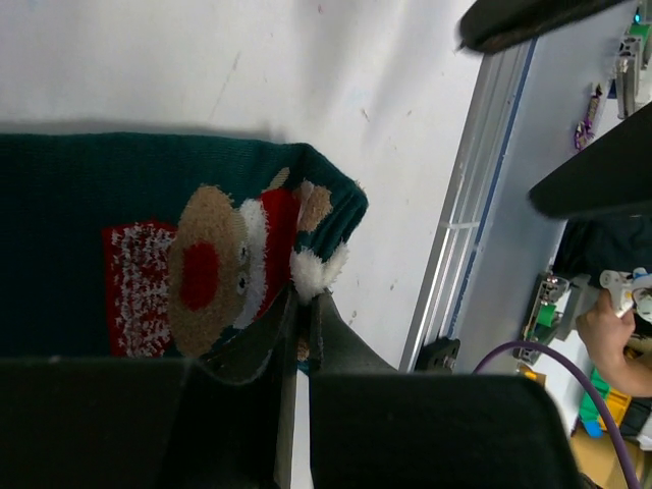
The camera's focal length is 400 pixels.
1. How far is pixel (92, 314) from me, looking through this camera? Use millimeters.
Looks like 101 mm.
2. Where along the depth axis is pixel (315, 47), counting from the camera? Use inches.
Depth: 5.7 in.
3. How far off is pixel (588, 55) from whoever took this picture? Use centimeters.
Approximately 48.9 cm.
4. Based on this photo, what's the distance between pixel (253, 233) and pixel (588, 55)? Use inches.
About 21.7 in, straight-line.
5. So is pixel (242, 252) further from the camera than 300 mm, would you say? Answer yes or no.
No.
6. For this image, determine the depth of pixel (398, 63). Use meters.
I'd estimate 0.189 m.
